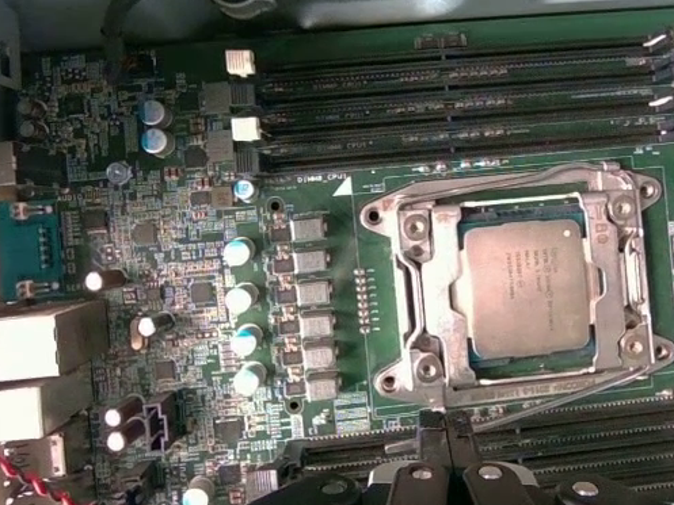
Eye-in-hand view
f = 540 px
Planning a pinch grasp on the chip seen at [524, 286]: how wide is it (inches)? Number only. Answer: 1.5
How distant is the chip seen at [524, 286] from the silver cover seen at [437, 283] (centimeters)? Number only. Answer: 2.8
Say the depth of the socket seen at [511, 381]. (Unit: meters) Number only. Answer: 0.176
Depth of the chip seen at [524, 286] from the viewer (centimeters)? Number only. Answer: 17.3
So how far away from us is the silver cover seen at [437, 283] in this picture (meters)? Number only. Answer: 0.173
